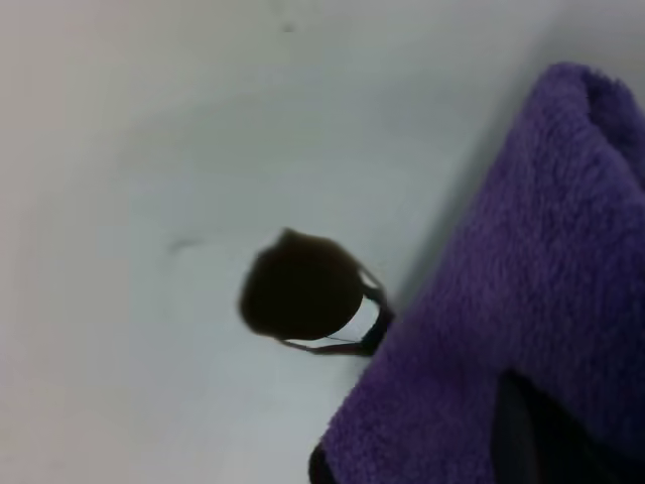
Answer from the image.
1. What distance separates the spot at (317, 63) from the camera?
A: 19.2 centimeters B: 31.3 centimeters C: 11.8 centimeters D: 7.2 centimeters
A: 19.2 centimeters
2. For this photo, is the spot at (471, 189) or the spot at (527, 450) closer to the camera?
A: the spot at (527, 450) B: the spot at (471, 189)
A: the spot at (527, 450)
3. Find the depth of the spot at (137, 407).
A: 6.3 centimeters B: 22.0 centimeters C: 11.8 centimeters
B: 22.0 centimeters
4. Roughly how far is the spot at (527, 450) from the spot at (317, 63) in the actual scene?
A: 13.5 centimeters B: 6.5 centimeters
A: 13.5 centimeters
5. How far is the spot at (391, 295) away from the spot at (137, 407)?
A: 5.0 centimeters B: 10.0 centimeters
B: 10.0 centimeters
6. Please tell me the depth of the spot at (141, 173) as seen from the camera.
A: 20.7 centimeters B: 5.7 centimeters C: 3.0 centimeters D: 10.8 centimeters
A: 20.7 centimeters
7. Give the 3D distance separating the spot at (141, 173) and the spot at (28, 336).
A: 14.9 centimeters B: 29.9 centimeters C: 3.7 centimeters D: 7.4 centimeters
D: 7.4 centimeters
